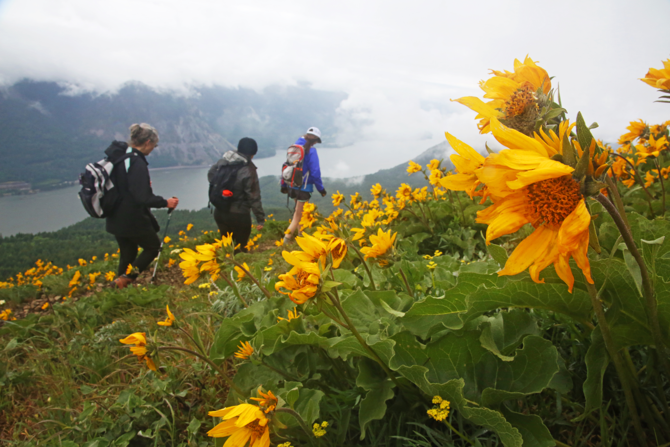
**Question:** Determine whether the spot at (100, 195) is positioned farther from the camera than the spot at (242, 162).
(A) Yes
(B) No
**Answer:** B

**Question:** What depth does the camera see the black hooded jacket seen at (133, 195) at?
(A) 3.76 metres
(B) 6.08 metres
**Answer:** A

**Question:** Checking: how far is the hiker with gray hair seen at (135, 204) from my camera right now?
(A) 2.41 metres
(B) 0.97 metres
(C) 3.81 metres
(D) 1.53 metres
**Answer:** C

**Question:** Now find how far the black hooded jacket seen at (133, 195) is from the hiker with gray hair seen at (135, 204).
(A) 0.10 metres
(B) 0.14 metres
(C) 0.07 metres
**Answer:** A

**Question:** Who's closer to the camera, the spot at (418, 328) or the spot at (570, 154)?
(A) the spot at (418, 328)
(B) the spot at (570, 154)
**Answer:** B

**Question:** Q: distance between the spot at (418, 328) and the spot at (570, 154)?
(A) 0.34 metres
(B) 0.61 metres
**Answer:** B

